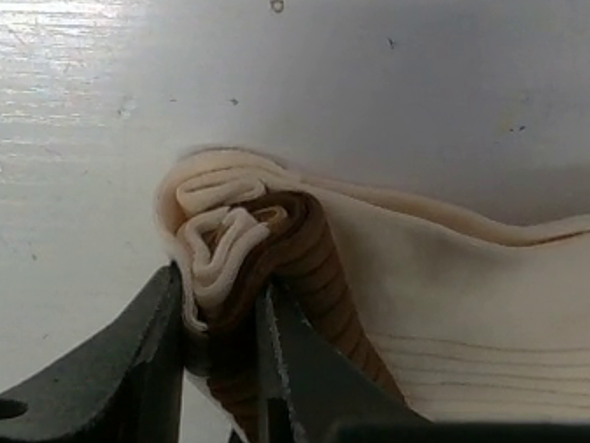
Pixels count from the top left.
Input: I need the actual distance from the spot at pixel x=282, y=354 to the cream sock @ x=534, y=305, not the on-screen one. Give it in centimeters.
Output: 10.7 centimetres.
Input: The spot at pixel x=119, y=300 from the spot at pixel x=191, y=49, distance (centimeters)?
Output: 7.3 centimetres.
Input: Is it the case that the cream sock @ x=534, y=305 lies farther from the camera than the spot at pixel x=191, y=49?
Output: Yes.
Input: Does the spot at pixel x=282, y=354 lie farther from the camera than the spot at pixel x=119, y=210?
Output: No.
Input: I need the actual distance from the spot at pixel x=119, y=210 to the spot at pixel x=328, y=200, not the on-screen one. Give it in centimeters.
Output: 5.0 centimetres.
